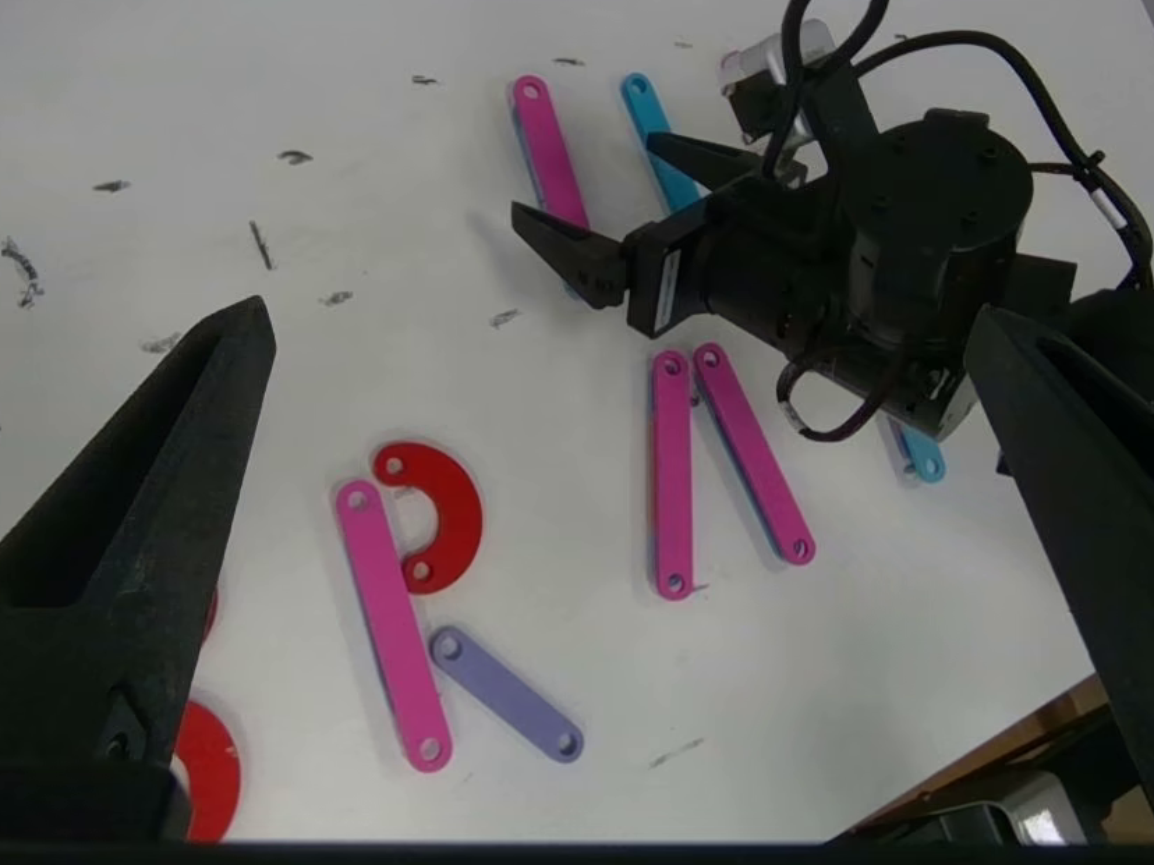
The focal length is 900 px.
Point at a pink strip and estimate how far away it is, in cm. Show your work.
Location: (364, 524)
Edge pixels: (351, 482), (434, 770)
Apparent size = sqrt((434 - 351)**2 + (770 - 482)**2) = 300 px
Real size ~ 13.1 cm
Distance from the camera = focal length * real size / apparent size = 900 * 13.1 / 300 = 39.3 cm
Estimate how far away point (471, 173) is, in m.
0.483
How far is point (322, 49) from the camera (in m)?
0.471
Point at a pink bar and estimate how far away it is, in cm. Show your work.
Location: (673, 513)
Edge pixels: (669, 350), (673, 599)
Apparent size = sqrt((673 - 669)**2 + (599 - 350)**2) = 249 px
Real size ~ 13.1 cm
Distance from the camera = focal length * real size / apparent size = 900 * 13.1 / 249 = 47.3 cm
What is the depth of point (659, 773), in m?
0.435
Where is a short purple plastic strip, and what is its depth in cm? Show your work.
Location: (487, 680)
Edge pixels: (434, 635), (579, 755)
Apparent size = sqrt((579 - 434)**2 + (755 - 635)**2) = 188 px
Real size ~ 8.9 cm
Distance from the camera = focal length * real size / apparent size = 900 * 8.9 / 188 = 42.6 cm
